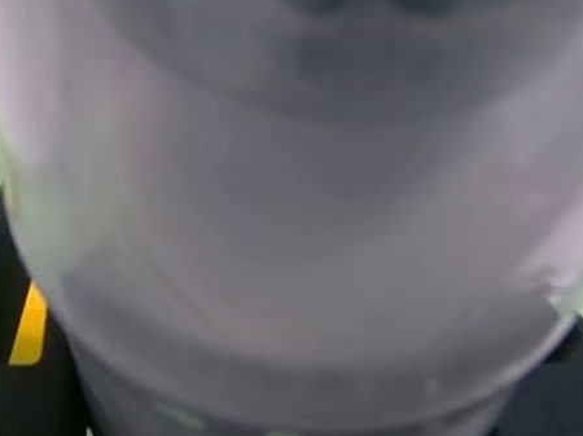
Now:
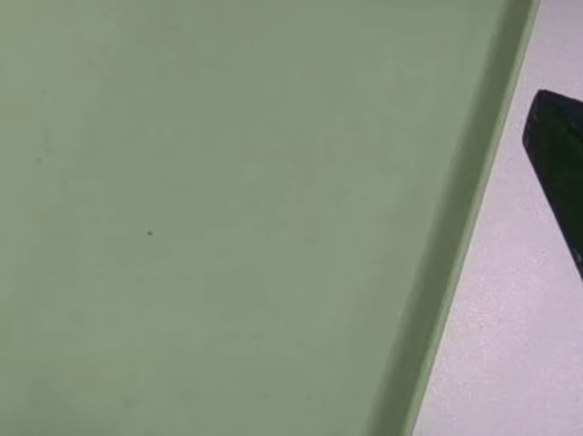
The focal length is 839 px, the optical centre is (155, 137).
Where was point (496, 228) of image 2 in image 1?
out of view
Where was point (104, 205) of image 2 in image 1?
out of view
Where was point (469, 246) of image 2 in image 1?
out of view
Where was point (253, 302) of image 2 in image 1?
out of view
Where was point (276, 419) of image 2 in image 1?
out of view
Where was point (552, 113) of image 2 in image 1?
on the gripper
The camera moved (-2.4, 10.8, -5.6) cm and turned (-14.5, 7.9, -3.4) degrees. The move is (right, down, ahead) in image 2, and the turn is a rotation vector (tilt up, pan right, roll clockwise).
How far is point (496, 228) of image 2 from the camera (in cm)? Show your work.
Match in image 1: out of view, so can't triangulate
Estimated depth ≈ 26.5 cm
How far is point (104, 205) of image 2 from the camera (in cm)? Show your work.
Match in image 1: out of view, so can't triangulate
Estimated depth ≈ 25.0 cm
